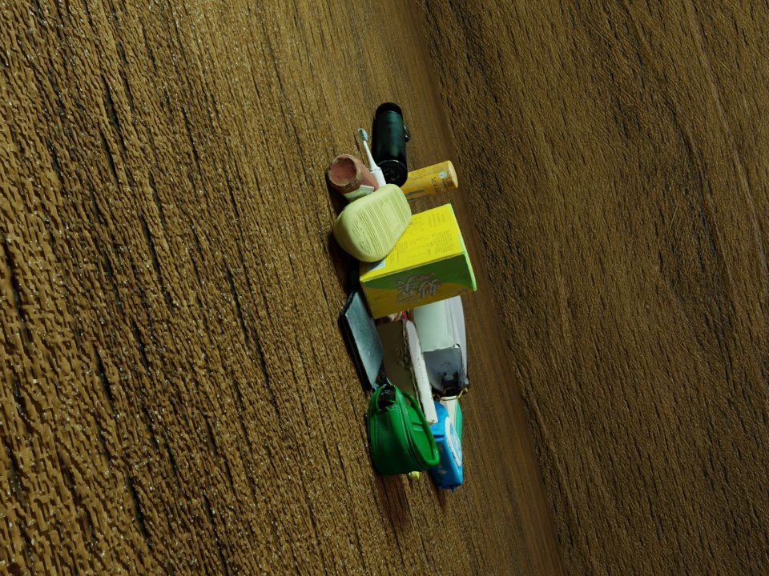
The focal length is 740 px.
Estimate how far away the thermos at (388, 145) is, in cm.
150.0
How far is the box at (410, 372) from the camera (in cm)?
113.1
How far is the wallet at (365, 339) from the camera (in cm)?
102.7
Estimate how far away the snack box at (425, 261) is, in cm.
112.4
